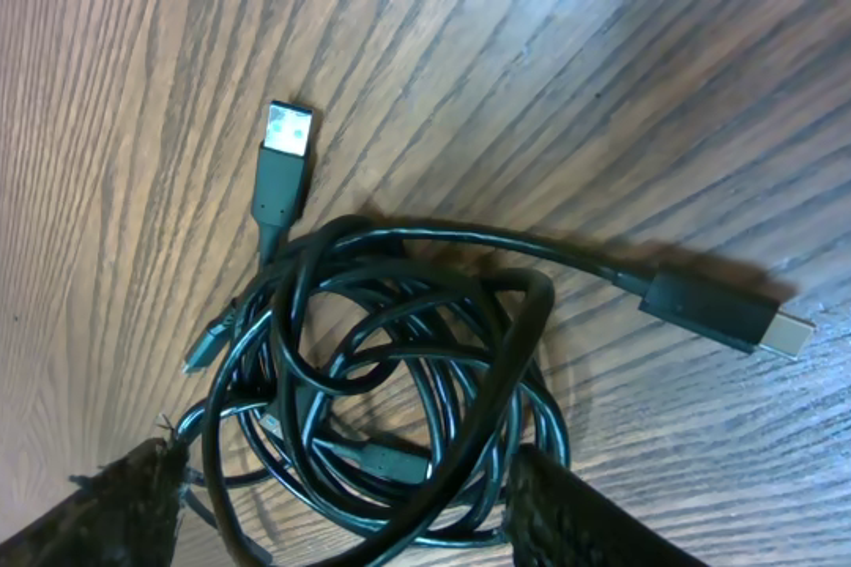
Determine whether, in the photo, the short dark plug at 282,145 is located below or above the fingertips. The short dark plug at 282,145 appears above the fingertips in the photo.
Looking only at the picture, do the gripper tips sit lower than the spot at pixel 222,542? No.
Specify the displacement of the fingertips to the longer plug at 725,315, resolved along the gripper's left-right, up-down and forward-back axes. Go 7.7 cm right, 2.1 cm up and 2.1 cm forward.
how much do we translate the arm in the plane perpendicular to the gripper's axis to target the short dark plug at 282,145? 2.0 cm left and 4.6 cm up should do it.
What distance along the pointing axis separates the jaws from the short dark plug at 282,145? Something like 7.7 cm.
